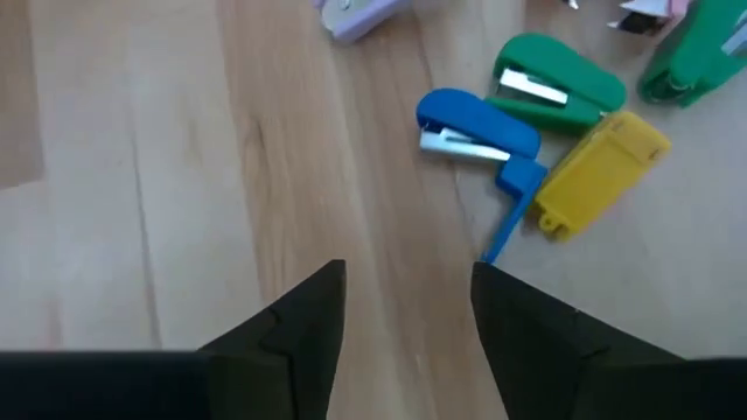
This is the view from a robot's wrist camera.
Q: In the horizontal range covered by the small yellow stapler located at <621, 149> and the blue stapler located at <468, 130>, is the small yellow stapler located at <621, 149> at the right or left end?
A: right
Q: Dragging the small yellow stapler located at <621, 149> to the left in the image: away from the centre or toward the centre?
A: toward the centre
